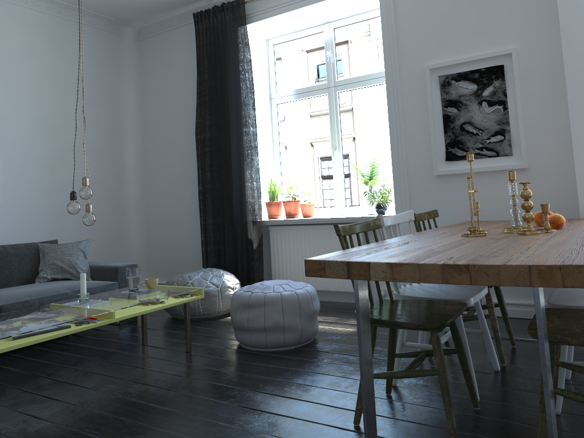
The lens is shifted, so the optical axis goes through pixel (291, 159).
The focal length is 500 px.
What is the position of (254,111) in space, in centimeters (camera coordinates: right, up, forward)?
(-37, 47, 492)

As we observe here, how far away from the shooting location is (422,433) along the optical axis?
6.42 ft

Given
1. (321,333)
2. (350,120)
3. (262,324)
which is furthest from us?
(350,120)

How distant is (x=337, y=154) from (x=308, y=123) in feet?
1.62

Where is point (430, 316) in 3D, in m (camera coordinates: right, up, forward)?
(0.55, -0.63, 2.00)

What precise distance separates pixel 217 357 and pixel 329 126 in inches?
106

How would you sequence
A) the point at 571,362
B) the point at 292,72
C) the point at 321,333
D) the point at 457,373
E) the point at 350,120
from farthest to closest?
the point at 292,72
the point at 350,120
the point at 321,333
the point at 457,373
the point at 571,362

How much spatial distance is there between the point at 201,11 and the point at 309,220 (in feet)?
8.14

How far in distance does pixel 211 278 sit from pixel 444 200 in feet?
6.65

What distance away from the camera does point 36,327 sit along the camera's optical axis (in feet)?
27.2

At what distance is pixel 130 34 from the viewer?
19.6ft

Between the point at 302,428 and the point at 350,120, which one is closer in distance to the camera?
the point at 302,428

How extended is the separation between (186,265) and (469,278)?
4404mm

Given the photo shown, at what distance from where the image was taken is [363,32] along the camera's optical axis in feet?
16.3

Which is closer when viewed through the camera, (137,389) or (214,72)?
(137,389)

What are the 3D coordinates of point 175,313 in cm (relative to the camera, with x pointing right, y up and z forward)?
(-97, -129, 419)

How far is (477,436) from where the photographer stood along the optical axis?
1.91 m

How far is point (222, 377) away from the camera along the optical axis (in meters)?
2.74

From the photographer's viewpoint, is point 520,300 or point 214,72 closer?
point 520,300

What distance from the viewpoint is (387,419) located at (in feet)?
6.89

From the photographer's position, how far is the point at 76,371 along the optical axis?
2.99 metres

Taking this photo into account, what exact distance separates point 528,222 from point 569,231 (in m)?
0.19

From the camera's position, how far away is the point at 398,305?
224cm
